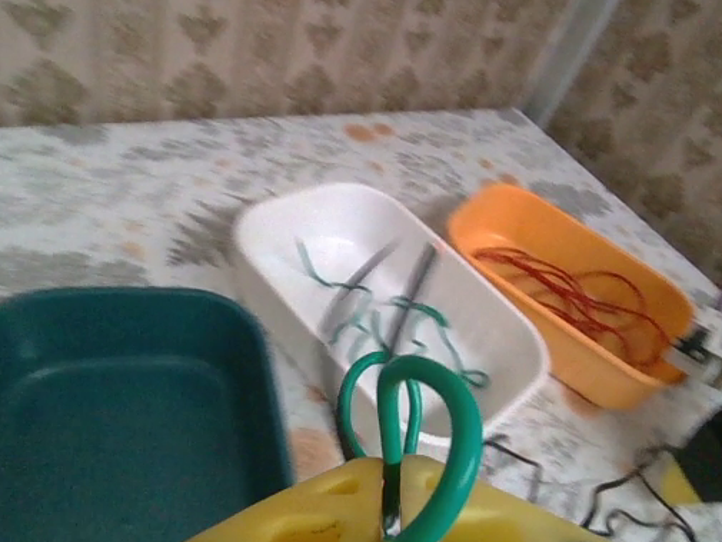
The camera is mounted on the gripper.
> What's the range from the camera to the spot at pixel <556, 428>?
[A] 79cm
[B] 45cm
[B] 45cm
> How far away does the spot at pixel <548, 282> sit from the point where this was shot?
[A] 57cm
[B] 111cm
[A] 57cm
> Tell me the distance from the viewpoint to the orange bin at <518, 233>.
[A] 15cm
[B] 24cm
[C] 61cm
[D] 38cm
[C] 61cm
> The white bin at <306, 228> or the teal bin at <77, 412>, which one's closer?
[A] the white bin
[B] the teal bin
[B] the teal bin
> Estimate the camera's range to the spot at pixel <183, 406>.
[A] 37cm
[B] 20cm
[A] 37cm
